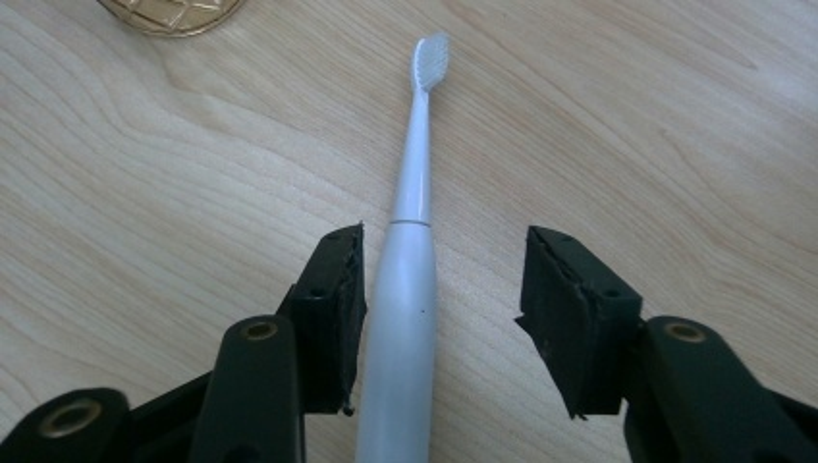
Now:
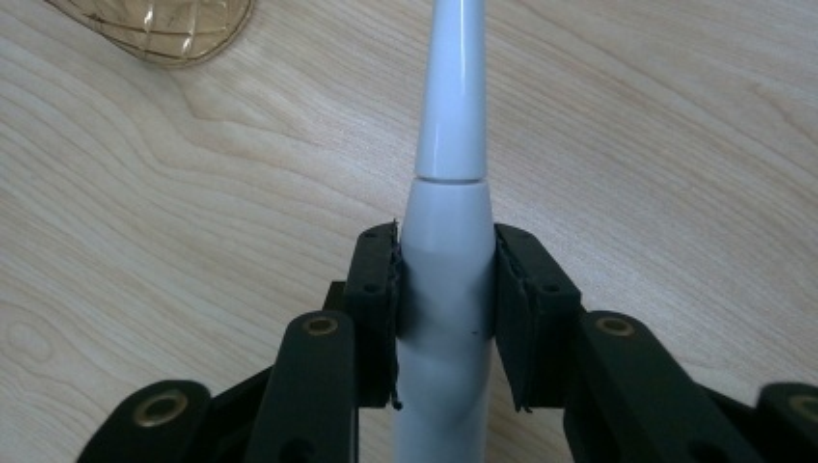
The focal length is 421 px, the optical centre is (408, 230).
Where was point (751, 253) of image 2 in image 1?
[658, 260]
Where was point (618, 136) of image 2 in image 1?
[562, 155]
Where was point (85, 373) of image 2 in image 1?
[1, 338]
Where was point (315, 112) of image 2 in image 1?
[298, 100]
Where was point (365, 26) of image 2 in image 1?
[354, 31]
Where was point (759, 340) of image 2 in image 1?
hidden
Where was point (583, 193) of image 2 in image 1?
[532, 199]
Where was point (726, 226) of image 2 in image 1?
[640, 237]
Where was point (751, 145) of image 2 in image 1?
[659, 175]
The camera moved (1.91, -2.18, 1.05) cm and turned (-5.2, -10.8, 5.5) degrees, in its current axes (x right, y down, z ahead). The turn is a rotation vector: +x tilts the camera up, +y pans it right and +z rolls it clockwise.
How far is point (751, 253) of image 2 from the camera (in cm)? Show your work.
Match in image 1: (658, 260)
Lens distortion: small
Corrected for the turn = (658, 260) rotated by (5.2, 10.8, -5.5) degrees = (781, 191)
Shift in y = 191 - 253 = -62 px
Pixels from centre = 191 - 230 = -39 px
Depth = (focal length * move down - pixels from centre * move ahead) / shift = (421 * (-2.18) - (-39) * 1.05) / (-62) = (-917.78 - (-40.95)) / (-62) = -876.83 / (-62) = 14.1 cm
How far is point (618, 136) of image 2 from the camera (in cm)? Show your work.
Match in image 1: (562, 155)
Lens distortion: small
Corrected for the turn = (562, 155) rotated by (5.2, 10.8, -5.5) degrees = (654, 85)
Shift in y = 85 - 136 = -51 px
Pixels from centre = 85 - 230 = -145 px
Depth = (focal length * move down - pixels from centre * move ahead) / shift = (421 * (-2.18) - (-145) * 1.05) / (-51) = (-917.78 - (-152.25)) / (-51) = -765.53 / (-51) = 15.0 cm
